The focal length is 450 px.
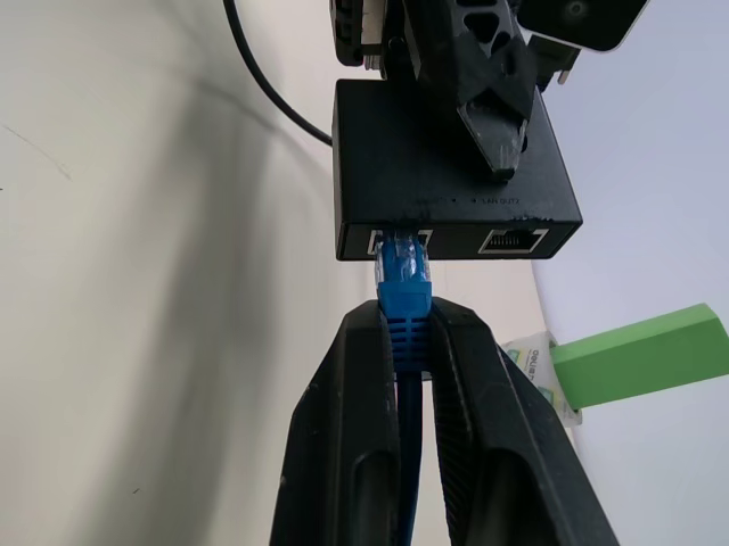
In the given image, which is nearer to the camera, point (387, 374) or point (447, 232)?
point (387, 374)

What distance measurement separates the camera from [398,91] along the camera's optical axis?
0.109 metres

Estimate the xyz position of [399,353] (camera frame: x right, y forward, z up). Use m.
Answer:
(0.008, 0.092, -0.016)

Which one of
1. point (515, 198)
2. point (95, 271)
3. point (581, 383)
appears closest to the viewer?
point (515, 198)

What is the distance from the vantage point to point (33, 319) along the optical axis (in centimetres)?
11.9

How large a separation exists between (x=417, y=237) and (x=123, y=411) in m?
0.098

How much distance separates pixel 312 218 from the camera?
0.253 metres

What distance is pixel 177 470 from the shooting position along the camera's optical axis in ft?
0.442

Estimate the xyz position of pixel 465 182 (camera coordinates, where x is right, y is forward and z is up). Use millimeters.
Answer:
(23, 100, 20)

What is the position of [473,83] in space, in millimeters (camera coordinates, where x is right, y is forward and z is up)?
(25, 101, 43)

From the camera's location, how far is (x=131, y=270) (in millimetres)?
148

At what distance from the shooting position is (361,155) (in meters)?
0.102

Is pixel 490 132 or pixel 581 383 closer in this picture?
pixel 490 132

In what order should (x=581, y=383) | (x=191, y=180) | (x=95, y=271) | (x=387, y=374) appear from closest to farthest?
(x=387, y=374) → (x=95, y=271) → (x=191, y=180) → (x=581, y=383)

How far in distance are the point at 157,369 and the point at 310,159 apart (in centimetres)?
17.0

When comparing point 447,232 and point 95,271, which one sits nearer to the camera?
point 447,232

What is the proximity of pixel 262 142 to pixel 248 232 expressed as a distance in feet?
0.203

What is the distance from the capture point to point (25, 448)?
107mm

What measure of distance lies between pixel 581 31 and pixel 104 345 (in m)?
0.179

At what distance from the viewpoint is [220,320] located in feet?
0.559

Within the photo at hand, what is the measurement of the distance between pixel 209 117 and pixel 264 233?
61 mm

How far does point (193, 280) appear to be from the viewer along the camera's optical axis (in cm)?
16.8

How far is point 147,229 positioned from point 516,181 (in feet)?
0.412
